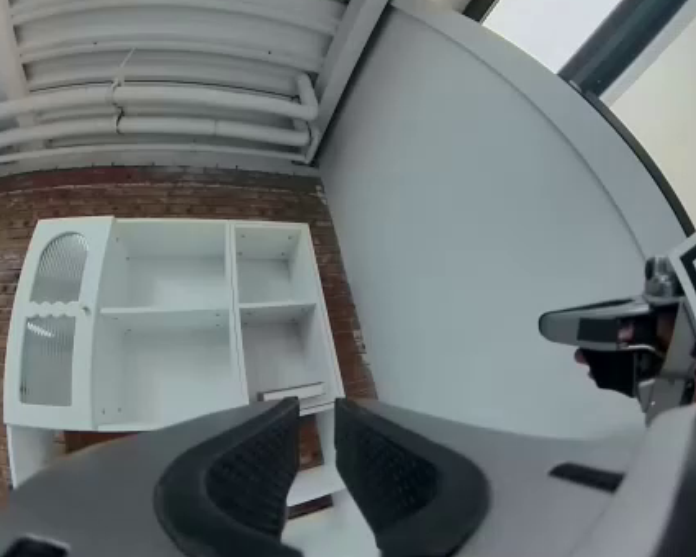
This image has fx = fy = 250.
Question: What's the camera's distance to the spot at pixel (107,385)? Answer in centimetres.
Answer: 48.8 cm

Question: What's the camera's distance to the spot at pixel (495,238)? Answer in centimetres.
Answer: 69.1 cm

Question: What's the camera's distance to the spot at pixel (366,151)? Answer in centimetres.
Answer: 118.8 cm

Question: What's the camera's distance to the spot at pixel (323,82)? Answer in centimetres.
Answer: 121.3 cm

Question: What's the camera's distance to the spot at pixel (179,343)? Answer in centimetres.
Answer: 77.1 cm

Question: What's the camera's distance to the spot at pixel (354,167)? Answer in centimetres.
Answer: 127.9 cm

